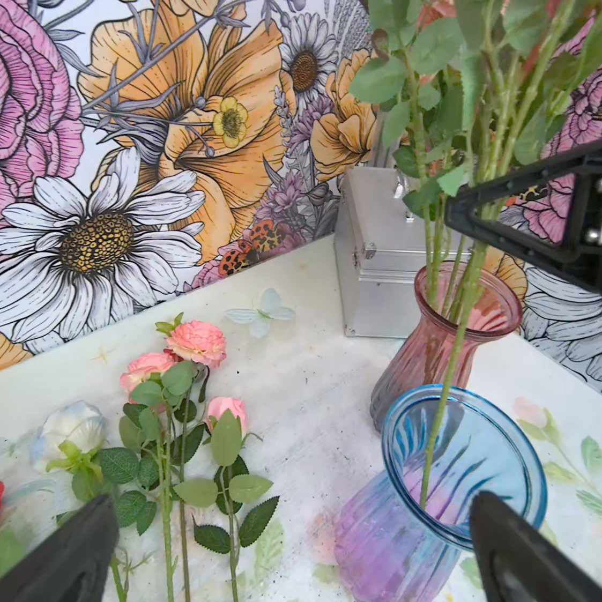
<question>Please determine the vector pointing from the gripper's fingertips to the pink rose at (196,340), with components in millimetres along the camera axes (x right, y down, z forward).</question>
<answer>-130, -16, 367</answer>
